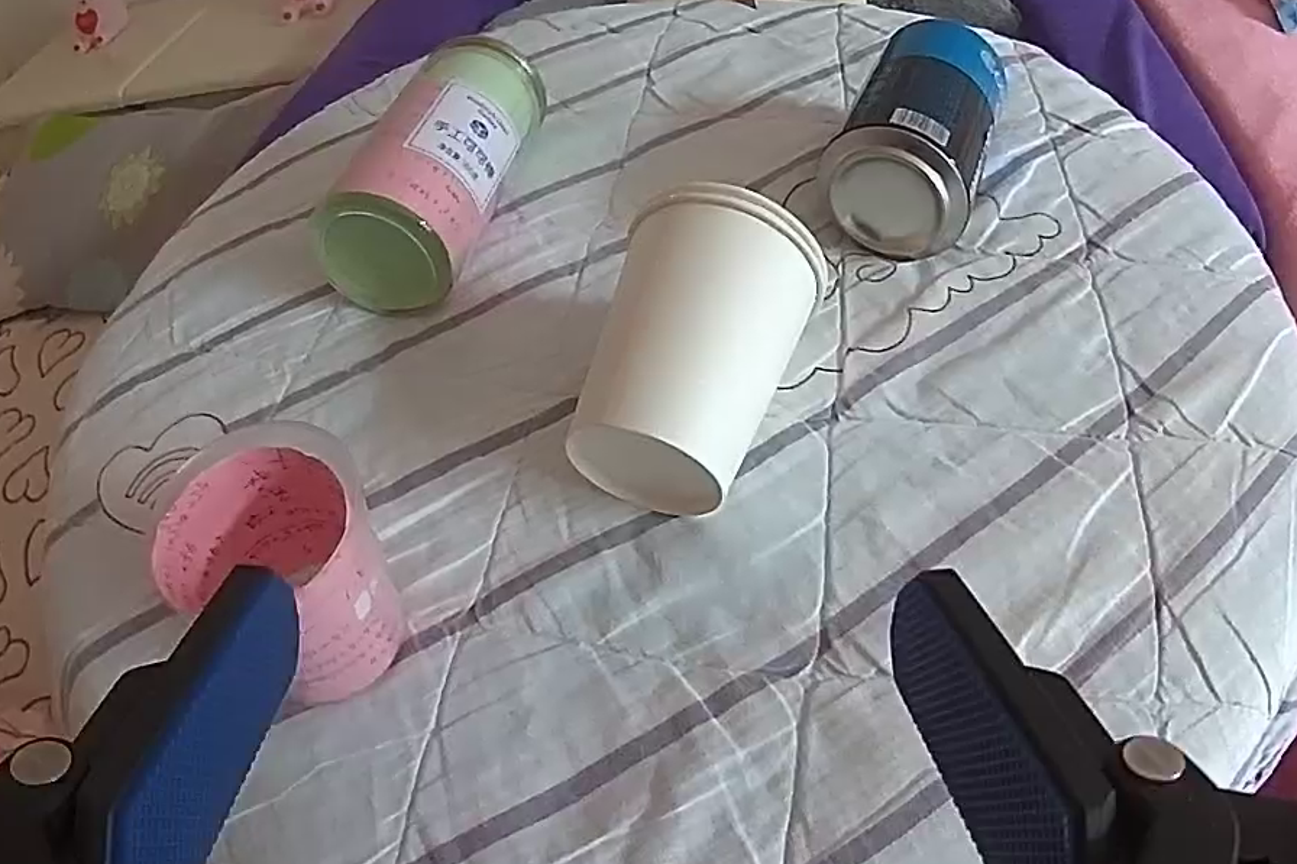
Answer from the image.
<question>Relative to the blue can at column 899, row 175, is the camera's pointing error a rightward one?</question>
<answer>no</answer>
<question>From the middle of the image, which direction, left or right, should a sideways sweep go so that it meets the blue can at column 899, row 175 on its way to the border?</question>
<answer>right</answer>
